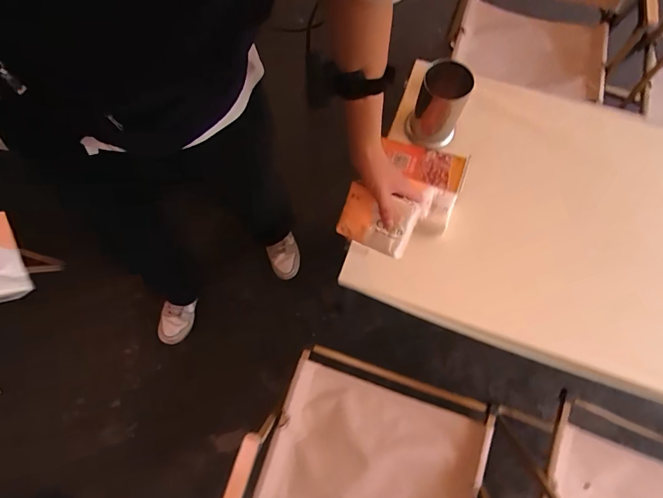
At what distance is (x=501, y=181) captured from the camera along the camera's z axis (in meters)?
1.56

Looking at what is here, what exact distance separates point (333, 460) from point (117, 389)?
738mm

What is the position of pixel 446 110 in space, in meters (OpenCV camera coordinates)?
(0.231, -0.277, 0.782)

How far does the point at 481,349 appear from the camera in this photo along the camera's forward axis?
1188 millimetres

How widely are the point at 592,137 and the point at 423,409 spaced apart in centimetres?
112.1

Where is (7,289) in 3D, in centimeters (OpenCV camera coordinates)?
(-41.0, 5.1, 49.3)

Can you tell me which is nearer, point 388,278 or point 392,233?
point 392,233

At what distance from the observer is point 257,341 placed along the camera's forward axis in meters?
1.22

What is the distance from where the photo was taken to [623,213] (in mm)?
1302

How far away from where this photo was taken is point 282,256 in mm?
1281

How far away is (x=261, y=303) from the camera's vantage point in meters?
1.24

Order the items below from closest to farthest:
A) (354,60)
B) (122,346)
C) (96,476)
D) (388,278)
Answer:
(354,60)
(388,278)
(96,476)
(122,346)

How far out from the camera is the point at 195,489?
1086 mm

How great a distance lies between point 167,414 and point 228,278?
1.457ft

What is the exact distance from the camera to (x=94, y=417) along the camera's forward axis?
1.13m

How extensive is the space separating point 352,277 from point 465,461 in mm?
449

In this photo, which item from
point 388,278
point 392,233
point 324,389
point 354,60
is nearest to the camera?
point 354,60

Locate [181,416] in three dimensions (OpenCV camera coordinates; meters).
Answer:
(-0.451, 0.502, 1.170)

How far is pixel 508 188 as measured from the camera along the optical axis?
152.2 centimetres

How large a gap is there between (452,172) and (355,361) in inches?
18.51

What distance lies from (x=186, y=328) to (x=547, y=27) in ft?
4.94

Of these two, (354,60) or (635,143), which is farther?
(635,143)

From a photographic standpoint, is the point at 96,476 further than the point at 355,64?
Yes
